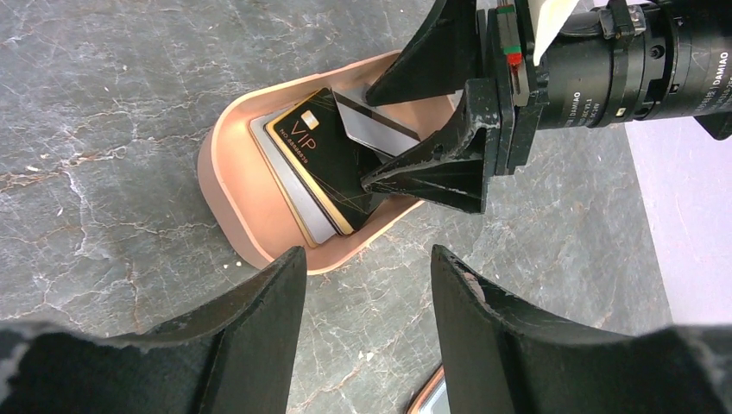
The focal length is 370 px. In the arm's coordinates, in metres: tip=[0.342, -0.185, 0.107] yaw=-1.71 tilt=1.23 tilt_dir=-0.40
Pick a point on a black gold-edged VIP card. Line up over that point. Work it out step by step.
Black gold-edged VIP card: at (324, 151)
Where the gripper would land: (274, 273)
Gap right in the picture ≈ 0.021 m
Gap up in the picture ≈ 0.077 m
Picture right, in the arm's axes = (cos(yaw), sin(yaw)) = (cos(-1.71), sin(-1.71)) = (-0.139, -0.990)
Picture up, in the arm's axes = (-sin(yaw), cos(yaw)) = (0.990, -0.139)
Move = gap right × picture right + gap up × picture up = 0.021 × (-0.139, -0.990) + 0.077 × (0.990, -0.139) = (0.073, -0.031) m
Goal = tip + move = (0.342, -0.185) + (0.073, -0.031) = (0.415, -0.216) m
Distance to move = √(0.073² + (-0.031)²) = 0.079 m
Lined up already (within 0.02 m)? 0.079 ≥ 0.02, so no
